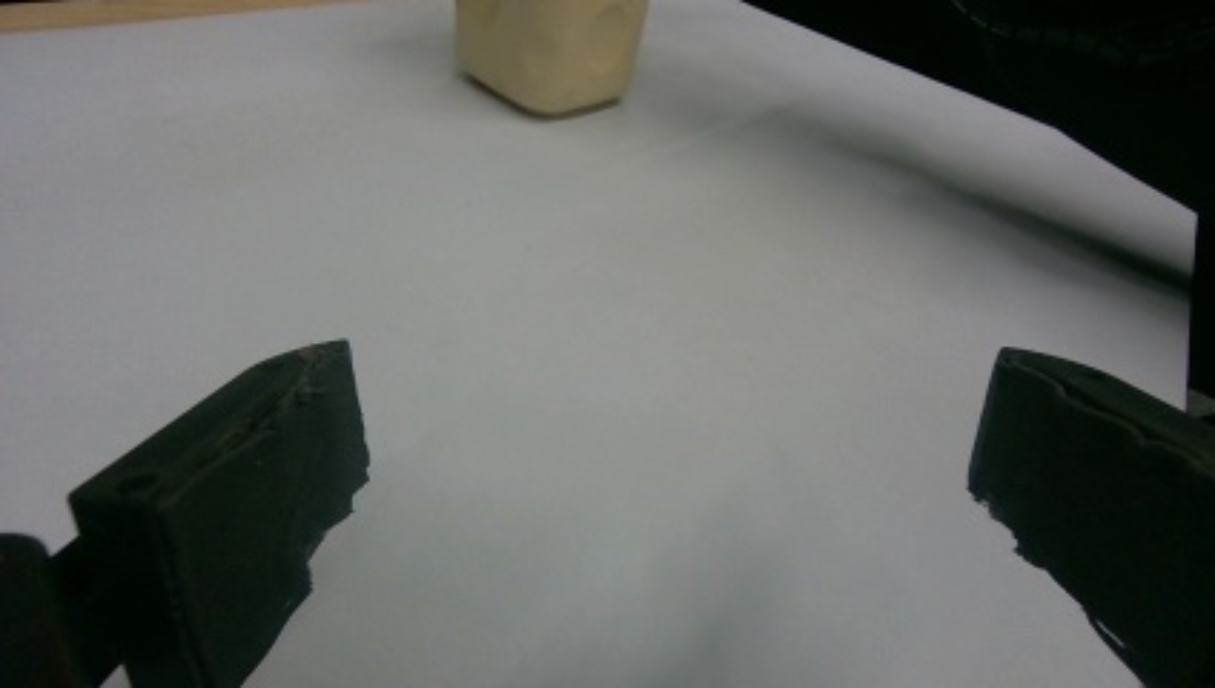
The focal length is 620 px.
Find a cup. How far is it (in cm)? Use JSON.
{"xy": [551, 50], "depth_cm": 30.4}
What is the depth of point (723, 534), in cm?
17.0
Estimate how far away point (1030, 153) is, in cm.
44.9
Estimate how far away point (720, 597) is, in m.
0.16
